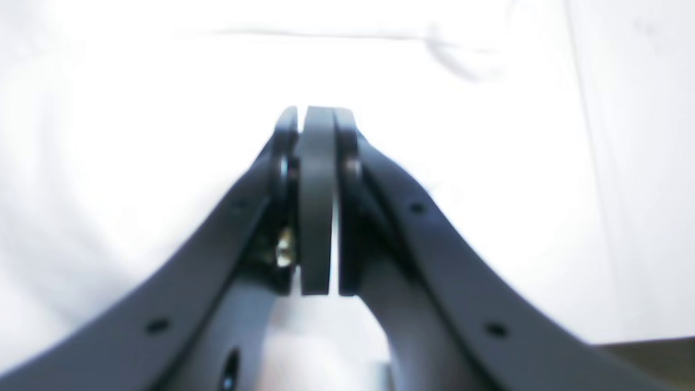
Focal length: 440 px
Find the depth of the cloth near (55, 125). Report lengths in cm. Looking through the camera, the cloth near (55, 125) is about 14.1 cm away.
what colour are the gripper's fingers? they're dark grey, close to black.
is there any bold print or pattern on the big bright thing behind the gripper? no, it looks plain, with just a few faint lines or creases near the top.
How far is the point at (70, 107) located from the cloth near (55, 125) (cm)? The point at (70, 107) and the cloth near (55, 125) are 0.8 cm apart.
Are the camera and the point at (18, 166) more than 5.6 cm apart? yes
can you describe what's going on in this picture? a dark gripper reaches in from the bottom of the frame, with its fingers close together in the middle. behind it is a big, very bright white thing that looks like cloth, lying on a pale surface. the image is blurry and overexposed, so most of the detail is washed out.
How much greater is the camera distance to the point at (685, 199) than to the point at (70, 107) (cm)? The extra depth of the point at (685, 199) over the point at (70, 107) is 2.9 cm.
